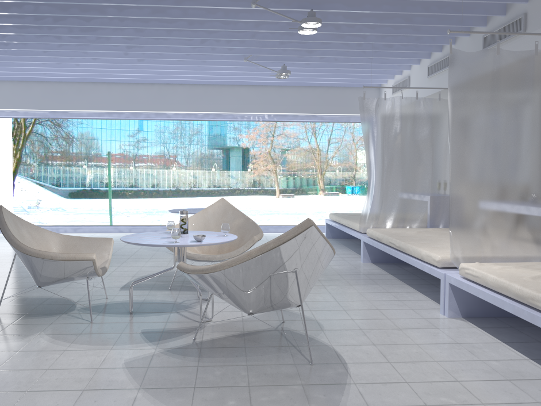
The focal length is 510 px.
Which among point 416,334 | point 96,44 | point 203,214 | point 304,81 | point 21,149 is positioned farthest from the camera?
point 21,149

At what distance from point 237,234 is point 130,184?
5.88 m

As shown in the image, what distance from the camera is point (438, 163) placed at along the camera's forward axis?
5.82m

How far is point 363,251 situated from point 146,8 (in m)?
3.38

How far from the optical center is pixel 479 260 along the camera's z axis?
356cm

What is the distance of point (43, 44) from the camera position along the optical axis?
6.03 metres

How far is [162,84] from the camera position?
8.25 meters

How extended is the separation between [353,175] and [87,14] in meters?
6.73

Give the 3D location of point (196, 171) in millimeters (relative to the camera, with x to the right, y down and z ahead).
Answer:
(-1477, -625, 10132)

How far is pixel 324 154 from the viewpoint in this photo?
33.9ft

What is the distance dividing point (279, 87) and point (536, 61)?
205 inches

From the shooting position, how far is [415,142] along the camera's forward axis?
579 cm

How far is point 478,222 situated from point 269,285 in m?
1.72

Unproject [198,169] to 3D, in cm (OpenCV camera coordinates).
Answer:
(-143, -67, 1013)

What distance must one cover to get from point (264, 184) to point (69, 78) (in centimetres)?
410

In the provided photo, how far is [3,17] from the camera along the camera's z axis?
4.98 m

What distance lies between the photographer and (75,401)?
2200 millimetres

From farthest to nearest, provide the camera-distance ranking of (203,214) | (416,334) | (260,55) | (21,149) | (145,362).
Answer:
(21,149), (260,55), (203,214), (416,334), (145,362)

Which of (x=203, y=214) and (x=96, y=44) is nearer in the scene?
(x=203, y=214)

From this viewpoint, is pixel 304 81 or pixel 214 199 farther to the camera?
pixel 214 199

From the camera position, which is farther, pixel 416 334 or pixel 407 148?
pixel 407 148

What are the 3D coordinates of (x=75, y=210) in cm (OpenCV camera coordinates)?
(-383, 15, 998)

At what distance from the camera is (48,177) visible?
32.5ft
